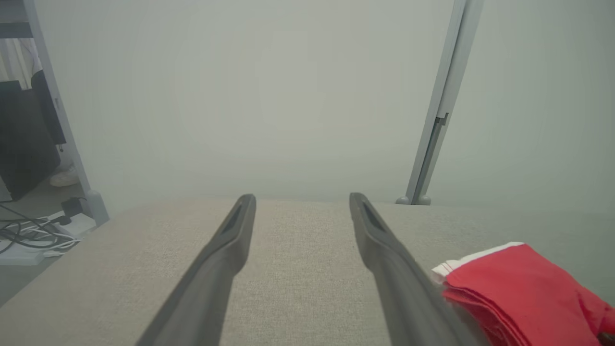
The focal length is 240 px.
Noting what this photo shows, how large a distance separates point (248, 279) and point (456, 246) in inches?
11.03

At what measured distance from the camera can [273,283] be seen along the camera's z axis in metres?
0.25

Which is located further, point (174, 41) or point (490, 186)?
point (490, 186)

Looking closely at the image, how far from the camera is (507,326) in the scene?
175 millimetres

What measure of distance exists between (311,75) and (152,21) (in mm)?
386

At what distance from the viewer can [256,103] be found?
2.014 ft

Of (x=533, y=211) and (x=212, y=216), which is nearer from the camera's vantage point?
(x=212, y=216)

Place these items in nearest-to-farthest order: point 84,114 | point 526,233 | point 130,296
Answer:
point 130,296
point 526,233
point 84,114

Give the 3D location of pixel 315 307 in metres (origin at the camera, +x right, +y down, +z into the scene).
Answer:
(0.007, 0.124, 0.228)

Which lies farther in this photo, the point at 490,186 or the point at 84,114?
the point at 490,186

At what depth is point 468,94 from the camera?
63.3 cm

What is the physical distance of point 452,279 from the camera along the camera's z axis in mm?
215

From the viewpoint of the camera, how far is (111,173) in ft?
2.21

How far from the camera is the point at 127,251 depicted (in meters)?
0.30

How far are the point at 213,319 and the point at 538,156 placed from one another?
0.99 m

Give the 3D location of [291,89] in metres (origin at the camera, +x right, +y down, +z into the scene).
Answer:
(-0.042, -0.235, 0.604)

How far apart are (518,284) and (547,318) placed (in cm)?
3.4

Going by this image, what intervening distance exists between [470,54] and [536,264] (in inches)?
22.45

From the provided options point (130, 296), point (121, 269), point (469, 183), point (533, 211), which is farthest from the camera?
point (469, 183)

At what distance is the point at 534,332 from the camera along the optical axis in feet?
0.55

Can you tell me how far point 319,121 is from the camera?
2.104 ft

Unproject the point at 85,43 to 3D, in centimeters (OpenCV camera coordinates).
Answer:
(-52.9, -32.7, 52.9)

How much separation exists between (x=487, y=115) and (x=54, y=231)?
1578 millimetres
